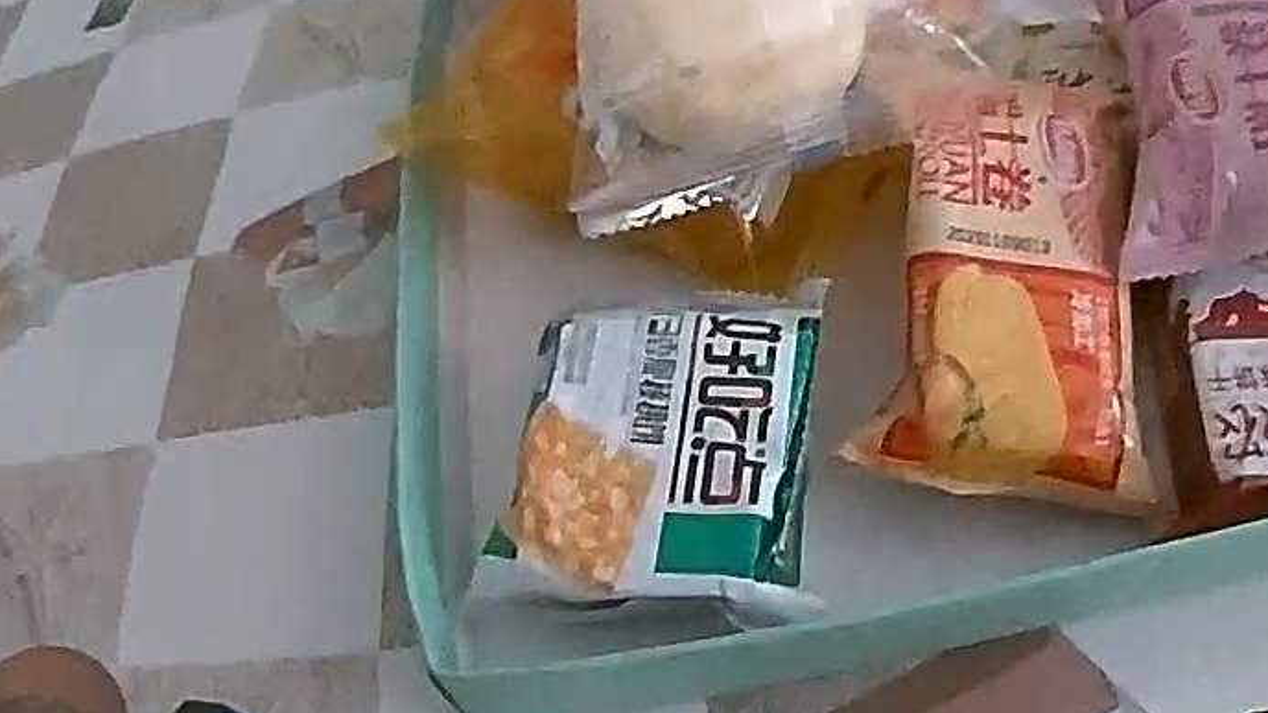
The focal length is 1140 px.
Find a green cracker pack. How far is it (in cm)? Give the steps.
Pixel: (662, 465)
Opposite edges: (522, 439), (803, 458)
Span in pixels = √((803 − 522)² + (458 − 439)²) = 282 px
Real span ≈ 5.3 cm
Distance from the camera = focal length × real span ÷ span in pixels = 1140 × 5.3 ÷ 282 = 21.4 cm
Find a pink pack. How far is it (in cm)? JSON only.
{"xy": [1239, 87], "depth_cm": 20.8}
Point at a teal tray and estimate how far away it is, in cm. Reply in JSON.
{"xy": [410, 443], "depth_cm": 21.7}
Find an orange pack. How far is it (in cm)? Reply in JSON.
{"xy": [1012, 308], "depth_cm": 21.2}
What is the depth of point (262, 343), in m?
0.276
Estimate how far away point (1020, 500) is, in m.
0.226
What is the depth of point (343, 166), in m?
0.312
